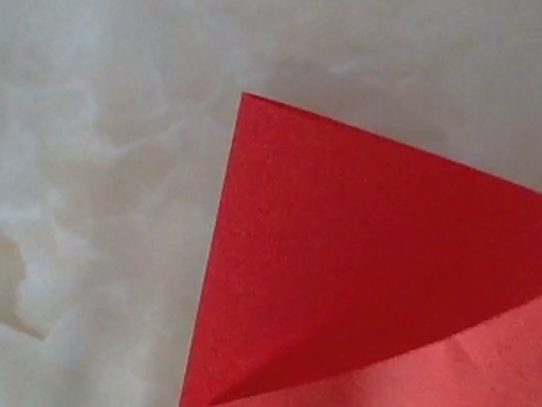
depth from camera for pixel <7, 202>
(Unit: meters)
Roughly 0.173 m

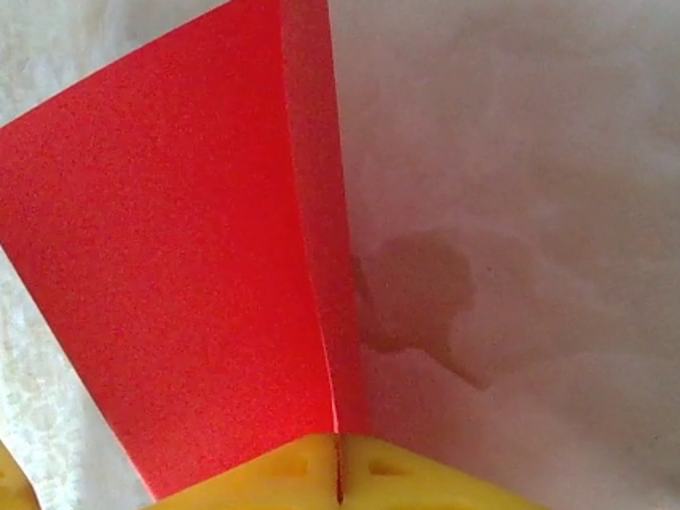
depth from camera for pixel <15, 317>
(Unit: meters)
Roughly 0.425 m

